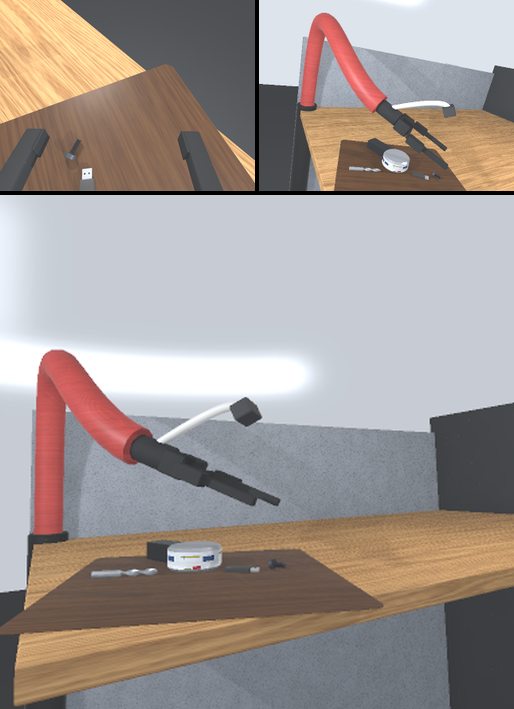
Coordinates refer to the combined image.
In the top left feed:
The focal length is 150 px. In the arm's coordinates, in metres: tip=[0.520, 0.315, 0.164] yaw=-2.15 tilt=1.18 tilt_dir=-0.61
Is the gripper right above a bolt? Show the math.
Bolt: at (73, 151)
Going straight down, the gripper lands at: (114, 148)
Gap right in the image ≈ -0.054 m
Gap up in the image ≈ -0.005 m
Image right, in the arm's axes = (cos(yaw), sin(yaw)) = (cos(-2.15), sin(-2.15)) = (-0.547, -0.837)
Image up, in the arm's axes = (-sin(yaw), cos(yaw)) = (0.837, -0.547)
Move = gap right · image right + gap up · image up = -0.054 · (-0.547, -0.837) + (-0.005) · (0.837, -0.547) = (0.025, 0.048) m
New position = tip + move = (0.520, 0.315) + (0.025, 0.048) = (0.545, 0.363) m
Length of the move = √(0.025² + 0.048²) = 0.054 m
Lined up (within 0.02 m)? 0.054 ≥ 0.02, so no
